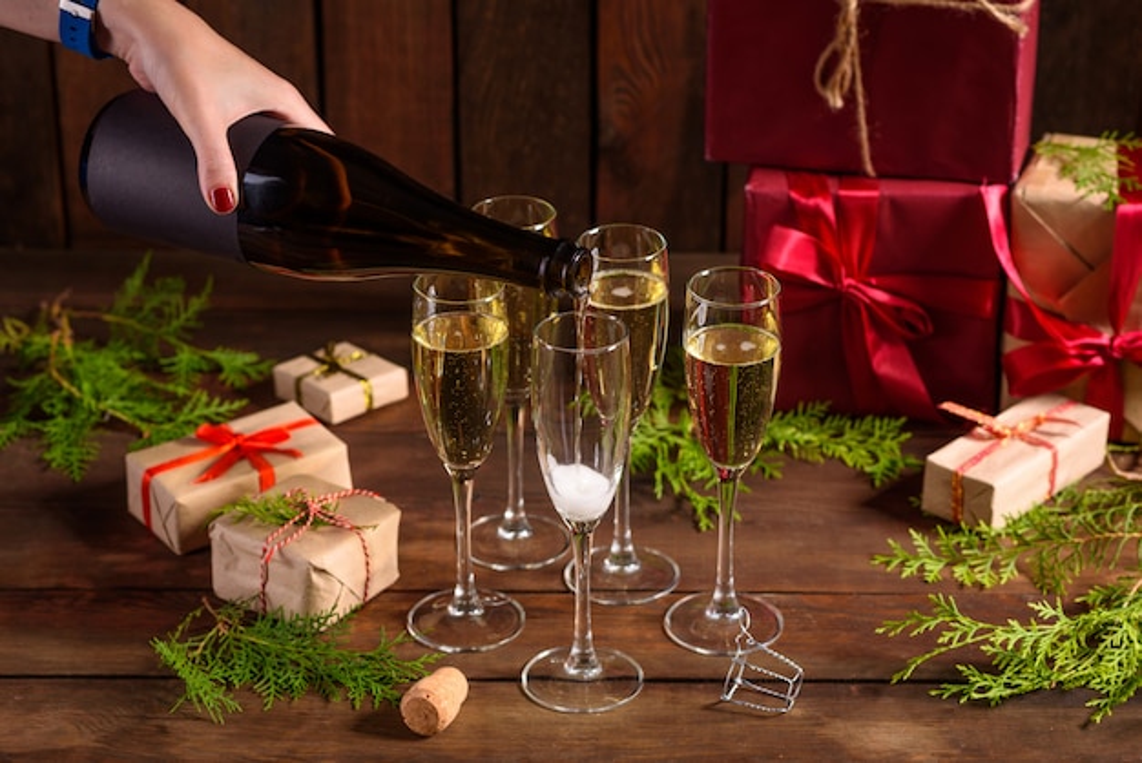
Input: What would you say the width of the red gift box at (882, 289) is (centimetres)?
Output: ~20.1 cm
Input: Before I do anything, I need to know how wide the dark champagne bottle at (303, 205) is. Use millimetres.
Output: ~82 mm
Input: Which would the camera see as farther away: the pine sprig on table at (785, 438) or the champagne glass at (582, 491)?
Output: the pine sprig on table
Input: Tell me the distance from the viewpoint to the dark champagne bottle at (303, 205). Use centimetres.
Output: ~147.8 cm
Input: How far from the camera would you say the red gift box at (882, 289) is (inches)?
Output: ~69.1 in
